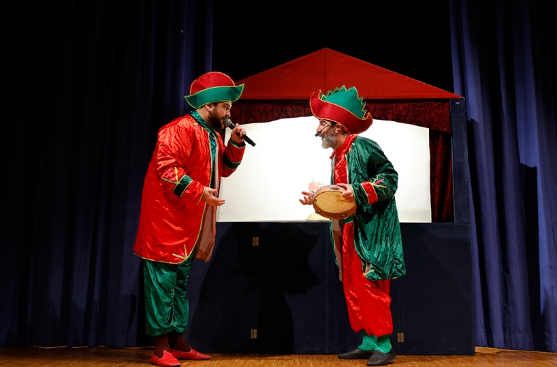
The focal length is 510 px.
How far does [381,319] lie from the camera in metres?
2.96

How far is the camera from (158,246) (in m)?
2.89

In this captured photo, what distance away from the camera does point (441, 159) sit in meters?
3.82

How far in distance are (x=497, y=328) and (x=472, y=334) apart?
18.5 inches

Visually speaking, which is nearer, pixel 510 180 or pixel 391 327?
pixel 391 327

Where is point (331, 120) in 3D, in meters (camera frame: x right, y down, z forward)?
(0.33, -0.40, 3.18)

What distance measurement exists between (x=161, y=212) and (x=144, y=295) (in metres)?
1.05

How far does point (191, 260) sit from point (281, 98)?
138cm

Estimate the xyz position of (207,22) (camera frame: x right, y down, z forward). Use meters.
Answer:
(-0.57, -1.30, 4.11)

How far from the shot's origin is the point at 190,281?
11.3 ft

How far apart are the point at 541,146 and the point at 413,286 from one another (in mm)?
1533

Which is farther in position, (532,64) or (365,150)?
(532,64)

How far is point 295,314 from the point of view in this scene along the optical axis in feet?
11.2

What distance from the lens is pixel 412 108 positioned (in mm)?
3705

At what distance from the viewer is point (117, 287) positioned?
3703 millimetres

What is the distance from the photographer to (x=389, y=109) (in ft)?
12.3

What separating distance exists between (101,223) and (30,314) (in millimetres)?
796

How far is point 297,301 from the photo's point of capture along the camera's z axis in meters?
3.42

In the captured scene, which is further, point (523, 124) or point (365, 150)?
point (523, 124)

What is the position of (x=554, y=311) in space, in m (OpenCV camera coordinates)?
(1.99, 0.92, 3.66)

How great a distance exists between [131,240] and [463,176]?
2428 mm
